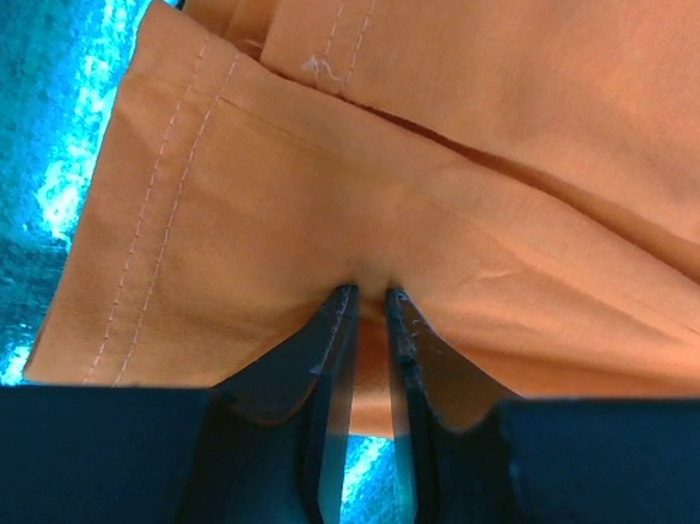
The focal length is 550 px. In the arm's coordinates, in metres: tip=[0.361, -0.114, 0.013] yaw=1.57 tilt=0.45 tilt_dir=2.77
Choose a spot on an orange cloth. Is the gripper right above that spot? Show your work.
Orange cloth: pixel (527, 110)
Going straight down, the gripper lands at: (366, 303)
Offset right in the image ≈ 0.038 m
Offset up in the image ≈ 0.053 m
Image right, in the arm's axes = (cos(yaw), sin(yaw)) = (cos(1.57), sin(1.57)) = (0.001, 1.000)
Image up, in the arm's axes = (-sin(yaw), cos(yaw)) = (-1.000, 0.001)
Move = offset right × image right + offset up × image up = 0.038 × (0.001, 1.000) + 0.053 × (-1.000, 0.001) = (-0.053, 0.038) m
Target = tip + move = (0.361, -0.114) + (-0.053, 0.038) = (0.308, -0.076) m
Distance to move = √((-0.053)² + 0.038²) = 0.065 m
Lined up (within 0.02 m)? 0.065 ≥ 0.02, so no
